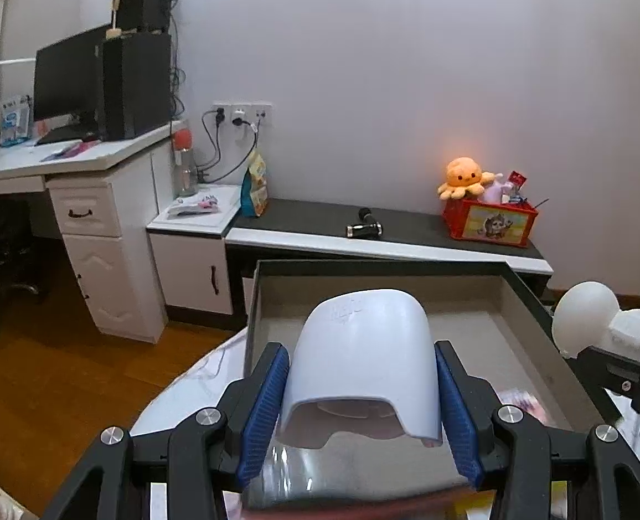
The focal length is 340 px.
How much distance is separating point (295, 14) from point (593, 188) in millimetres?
1499

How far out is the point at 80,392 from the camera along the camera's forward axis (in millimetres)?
944

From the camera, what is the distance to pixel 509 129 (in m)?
1.141

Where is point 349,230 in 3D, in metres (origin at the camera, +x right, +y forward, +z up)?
(0.097, 1.127, 0.097)

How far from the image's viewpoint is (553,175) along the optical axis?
1.204 m

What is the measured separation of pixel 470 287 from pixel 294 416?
0.318 m

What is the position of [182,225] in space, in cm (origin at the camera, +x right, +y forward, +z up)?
(-47.0, 109.3, 11.8)

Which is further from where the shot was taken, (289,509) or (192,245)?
(192,245)

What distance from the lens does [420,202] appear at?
1.347 meters

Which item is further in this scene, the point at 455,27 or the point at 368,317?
the point at 455,27

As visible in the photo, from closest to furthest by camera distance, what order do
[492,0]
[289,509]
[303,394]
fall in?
[303,394]
[289,509]
[492,0]

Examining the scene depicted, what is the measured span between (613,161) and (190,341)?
6.663ft

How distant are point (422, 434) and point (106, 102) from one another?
1.250 m

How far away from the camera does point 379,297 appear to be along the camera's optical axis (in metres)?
0.109

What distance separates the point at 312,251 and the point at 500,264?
0.754 metres

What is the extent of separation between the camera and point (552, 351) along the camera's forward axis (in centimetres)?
26.2

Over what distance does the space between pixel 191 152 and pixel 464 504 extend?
1348 mm

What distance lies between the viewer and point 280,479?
15.9 centimetres

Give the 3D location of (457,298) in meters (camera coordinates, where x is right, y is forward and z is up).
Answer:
(0.156, 0.366, -0.044)

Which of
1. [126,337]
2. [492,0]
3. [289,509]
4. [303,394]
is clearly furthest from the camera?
[126,337]

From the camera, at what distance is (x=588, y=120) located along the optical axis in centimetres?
104.2

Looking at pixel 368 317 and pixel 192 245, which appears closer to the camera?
pixel 368 317

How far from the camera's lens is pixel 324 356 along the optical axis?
96mm
